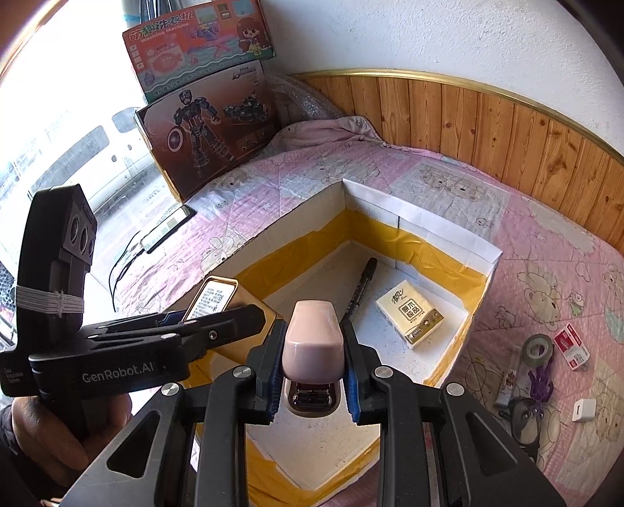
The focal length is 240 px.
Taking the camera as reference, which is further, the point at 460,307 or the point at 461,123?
the point at 461,123

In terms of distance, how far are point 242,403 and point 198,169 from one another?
728 mm

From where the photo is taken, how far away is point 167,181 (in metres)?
0.59

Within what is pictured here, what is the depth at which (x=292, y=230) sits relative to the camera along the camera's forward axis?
29.1 centimetres

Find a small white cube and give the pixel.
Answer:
[584,410]

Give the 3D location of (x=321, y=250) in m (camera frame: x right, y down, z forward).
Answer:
(0.015, -0.021, 0.348)

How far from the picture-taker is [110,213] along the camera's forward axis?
2.85m

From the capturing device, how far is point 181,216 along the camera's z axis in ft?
1.92

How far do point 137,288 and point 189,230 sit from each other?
18.7cm

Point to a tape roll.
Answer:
[538,349]

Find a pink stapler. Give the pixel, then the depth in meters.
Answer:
[314, 343], 0.084 meters

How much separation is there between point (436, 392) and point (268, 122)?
881 mm

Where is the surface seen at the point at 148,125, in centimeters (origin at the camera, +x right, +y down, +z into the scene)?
(-43.6, -37.0, 44.7)

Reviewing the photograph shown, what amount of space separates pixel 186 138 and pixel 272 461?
75.5 centimetres

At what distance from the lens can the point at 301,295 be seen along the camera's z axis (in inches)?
13.55

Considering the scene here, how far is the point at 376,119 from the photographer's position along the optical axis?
58.8cm

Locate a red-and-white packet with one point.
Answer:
(571, 347)

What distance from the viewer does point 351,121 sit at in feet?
2.02

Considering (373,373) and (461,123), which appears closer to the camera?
(373,373)

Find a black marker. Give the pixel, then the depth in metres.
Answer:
[361,291], 0.314 metres

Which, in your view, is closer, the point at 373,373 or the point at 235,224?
the point at 373,373

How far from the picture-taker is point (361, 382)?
7.4 cm

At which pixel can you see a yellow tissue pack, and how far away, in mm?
(410, 314), 263 mm
